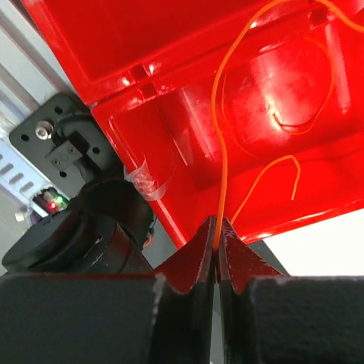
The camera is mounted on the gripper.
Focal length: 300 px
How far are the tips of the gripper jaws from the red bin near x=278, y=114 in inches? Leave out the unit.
4.6
